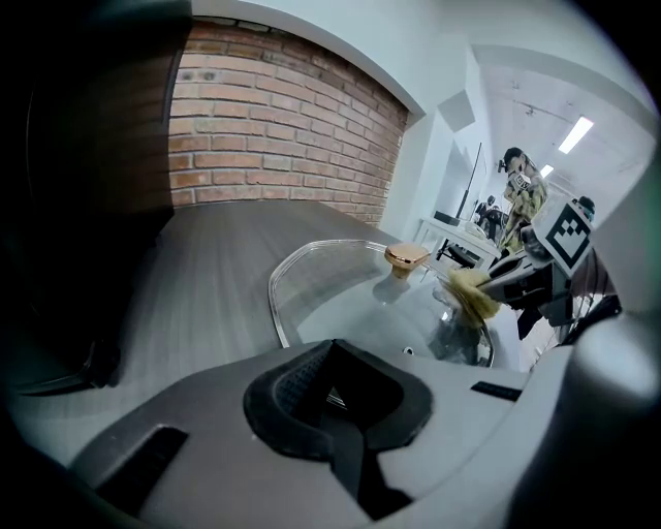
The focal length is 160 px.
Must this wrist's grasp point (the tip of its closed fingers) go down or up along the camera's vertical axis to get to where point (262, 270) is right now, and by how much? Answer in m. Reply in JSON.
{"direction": "up", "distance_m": 0.043}

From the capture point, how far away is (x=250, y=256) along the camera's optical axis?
0.743ft

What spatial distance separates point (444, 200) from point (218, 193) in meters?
1.815

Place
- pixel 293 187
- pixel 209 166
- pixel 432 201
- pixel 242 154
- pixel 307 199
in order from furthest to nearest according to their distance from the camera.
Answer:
pixel 432 201 → pixel 307 199 → pixel 293 187 → pixel 242 154 → pixel 209 166

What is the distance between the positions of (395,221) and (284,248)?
0.963 m

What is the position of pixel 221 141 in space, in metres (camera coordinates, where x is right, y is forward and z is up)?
(-0.364, 0.370, 0.401)

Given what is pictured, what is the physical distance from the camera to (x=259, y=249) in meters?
0.250

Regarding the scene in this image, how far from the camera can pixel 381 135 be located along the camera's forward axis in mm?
725

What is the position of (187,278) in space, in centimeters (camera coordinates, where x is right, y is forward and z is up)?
(-18.7, 15.8, -2.0)

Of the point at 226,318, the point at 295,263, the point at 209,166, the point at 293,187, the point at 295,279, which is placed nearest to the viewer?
the point at 226,318

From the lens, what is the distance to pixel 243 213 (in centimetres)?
40.2

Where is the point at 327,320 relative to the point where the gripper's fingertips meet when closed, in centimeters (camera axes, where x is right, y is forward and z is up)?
(-1.2, 4.3, -0.6)

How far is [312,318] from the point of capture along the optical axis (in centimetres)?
15.3

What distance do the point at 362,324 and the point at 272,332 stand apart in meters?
0.090

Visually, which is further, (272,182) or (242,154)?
(272,182)

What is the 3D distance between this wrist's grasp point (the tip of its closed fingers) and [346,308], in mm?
64

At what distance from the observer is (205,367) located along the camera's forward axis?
0.286ft

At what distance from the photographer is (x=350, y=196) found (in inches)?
32.83

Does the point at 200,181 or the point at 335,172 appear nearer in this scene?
the point at 200,181

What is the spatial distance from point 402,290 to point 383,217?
988mm

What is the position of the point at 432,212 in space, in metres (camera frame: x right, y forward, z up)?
(0.830, 1.132, 0.419)

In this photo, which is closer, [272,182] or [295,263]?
[295,263]

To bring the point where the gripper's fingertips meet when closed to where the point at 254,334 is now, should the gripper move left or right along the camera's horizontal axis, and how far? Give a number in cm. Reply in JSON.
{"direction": "left", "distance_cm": 7.8}

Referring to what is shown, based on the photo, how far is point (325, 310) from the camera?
165mm

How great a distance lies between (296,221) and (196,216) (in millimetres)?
281

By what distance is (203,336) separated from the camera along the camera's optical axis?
0.108 meters

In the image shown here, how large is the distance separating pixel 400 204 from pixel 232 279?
1069 mm
